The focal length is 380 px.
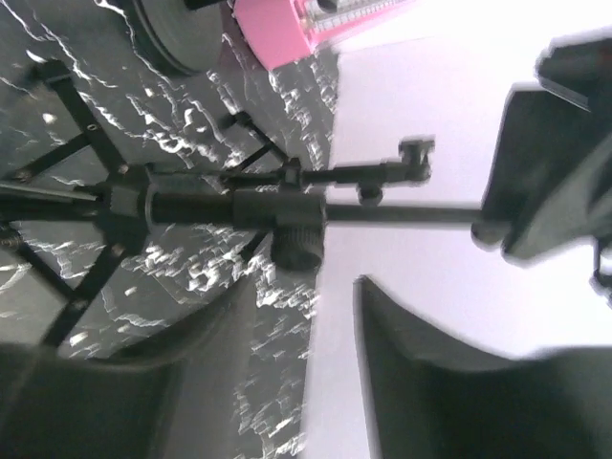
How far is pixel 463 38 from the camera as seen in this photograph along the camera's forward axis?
2.438ft

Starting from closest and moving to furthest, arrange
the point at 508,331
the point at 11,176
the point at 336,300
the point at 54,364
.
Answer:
the point at 54,364
the point at 11,176
the point at 508,331
the point at 336,300

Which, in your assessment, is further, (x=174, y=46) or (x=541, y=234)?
(x=174, y=46)

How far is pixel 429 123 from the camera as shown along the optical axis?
0.71 m

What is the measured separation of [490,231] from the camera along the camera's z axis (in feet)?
0.58

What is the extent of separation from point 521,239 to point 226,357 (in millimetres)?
129

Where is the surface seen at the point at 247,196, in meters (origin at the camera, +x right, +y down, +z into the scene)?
(-0.025, -0.015, 0.156)

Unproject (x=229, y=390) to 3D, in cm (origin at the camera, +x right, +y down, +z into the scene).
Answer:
(-2.2, 4.5, 10.7)

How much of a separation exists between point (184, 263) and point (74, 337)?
114 mm

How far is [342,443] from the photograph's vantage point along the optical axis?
0.58 meters

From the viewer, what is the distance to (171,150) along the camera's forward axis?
31.9 centimetres

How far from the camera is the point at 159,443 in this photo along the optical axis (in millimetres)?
63

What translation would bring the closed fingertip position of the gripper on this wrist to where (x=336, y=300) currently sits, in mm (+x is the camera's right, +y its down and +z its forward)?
(53, 98, 505)

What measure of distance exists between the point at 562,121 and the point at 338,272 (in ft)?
1.70

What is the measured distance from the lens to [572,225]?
0.16m

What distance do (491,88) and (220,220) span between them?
706 millimetres

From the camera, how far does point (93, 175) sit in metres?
0.25

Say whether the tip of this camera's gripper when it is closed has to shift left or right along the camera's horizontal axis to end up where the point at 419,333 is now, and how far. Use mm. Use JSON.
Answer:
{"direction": "right", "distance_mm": 28}

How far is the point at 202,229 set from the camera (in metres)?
0.36

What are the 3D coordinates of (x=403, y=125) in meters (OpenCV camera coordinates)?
(0.187, -0.208, 0.725)

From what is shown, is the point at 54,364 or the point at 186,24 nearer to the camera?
the point at 54,364

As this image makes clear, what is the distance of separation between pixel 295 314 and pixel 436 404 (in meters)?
0.53

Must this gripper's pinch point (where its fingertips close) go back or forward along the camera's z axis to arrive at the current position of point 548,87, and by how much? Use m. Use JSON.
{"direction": "forward", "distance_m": 0.020}

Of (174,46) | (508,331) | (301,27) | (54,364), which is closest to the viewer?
(54,364)

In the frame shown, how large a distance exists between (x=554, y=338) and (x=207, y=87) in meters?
0.57

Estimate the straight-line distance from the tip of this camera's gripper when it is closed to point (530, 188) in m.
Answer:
0.12
